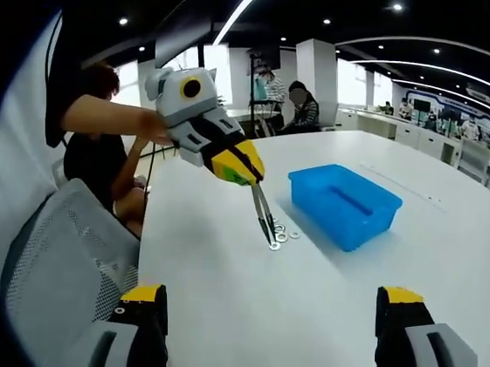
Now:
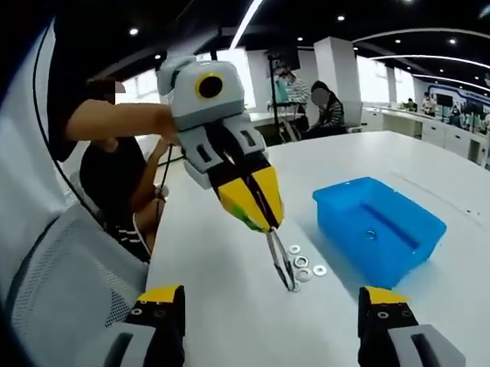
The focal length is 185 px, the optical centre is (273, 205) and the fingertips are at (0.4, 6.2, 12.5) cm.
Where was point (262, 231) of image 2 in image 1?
[249, 184]
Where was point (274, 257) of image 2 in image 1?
[258, 211]
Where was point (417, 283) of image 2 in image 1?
[379, 247]
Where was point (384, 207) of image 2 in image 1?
[350, 190]
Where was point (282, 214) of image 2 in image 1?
[264, 170]
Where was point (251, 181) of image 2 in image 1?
[235, 151]
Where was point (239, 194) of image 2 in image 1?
[229, 160]
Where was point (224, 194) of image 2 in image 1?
[218, 162]
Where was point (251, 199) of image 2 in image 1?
[239, 162]
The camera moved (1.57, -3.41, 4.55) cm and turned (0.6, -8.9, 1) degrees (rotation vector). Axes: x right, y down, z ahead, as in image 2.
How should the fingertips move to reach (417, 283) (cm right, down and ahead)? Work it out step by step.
Same point in image 1: (379, 247)
Lens distortion: too large to triangulate
Depth ≈ 15.3 cm
Right of the camera ≈ 17.0 cm
Down from the camera ≈ 9.2 cm
Offset = (right, down, depth) - fingertips = (17.0, 9.2, 15.3) - (0.4, 6.2, 12.5) = (16.6, 3.0, 2.8) cm
Is that point where the fingertips would close? no
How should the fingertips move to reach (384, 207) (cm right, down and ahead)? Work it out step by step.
Same point in image 1: (350, 190)
Lens distortion: too large to triangulate
Depth ≈ 26.0 cm
Right of the camera ≈ 18.0 cm
Down from the camera ≈ 0.4 cm
Offset = (right, down, depth) - fingertips = (18.0, 0.4, 26.0) - (0.4, 6.2, 12.5) = (17.6, -5.8, 13.5) cm
Is that point where the fingertips would close? no
